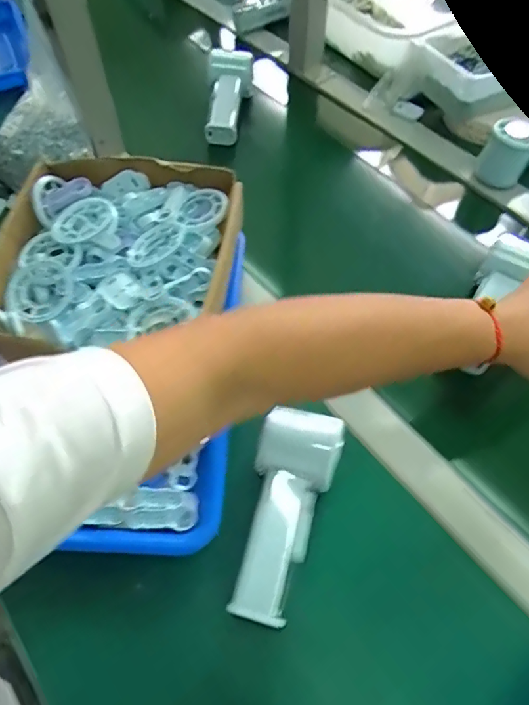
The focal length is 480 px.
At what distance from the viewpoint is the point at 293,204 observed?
1.009 meters

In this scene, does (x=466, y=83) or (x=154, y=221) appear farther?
(x=466, y=83)

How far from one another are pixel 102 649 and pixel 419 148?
71.0 cm

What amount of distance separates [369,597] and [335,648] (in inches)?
1.68

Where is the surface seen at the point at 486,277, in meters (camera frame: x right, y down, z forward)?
(0.222, -0.074, 0.484)

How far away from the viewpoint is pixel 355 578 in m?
0.365

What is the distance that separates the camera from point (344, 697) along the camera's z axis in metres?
0.335

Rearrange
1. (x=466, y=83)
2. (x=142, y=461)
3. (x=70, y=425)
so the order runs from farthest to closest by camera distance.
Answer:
(x=466, y=83) > (x=142, y=461) > (x=70, y=425)

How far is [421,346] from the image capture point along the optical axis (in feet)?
0.961

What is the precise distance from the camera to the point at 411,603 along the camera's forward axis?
1.170 ft

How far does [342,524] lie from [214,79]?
0.598 metres

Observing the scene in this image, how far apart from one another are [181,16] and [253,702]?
5.073 feet

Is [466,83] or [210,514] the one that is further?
[466,83]

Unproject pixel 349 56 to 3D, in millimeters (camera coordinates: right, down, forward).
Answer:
(126, -439, 717)

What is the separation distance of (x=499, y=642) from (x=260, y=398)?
24.7 centimetres

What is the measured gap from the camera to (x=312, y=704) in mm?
333

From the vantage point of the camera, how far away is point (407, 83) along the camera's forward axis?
647mm

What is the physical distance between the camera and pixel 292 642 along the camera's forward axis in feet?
1.143

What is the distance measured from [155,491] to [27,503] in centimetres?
21.2

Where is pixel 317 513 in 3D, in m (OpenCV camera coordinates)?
(0.041, 0.124, 0.371)

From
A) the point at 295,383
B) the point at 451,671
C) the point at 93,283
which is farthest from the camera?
the point at 93,283

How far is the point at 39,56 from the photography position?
552mm

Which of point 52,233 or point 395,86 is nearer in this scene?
point 52,233
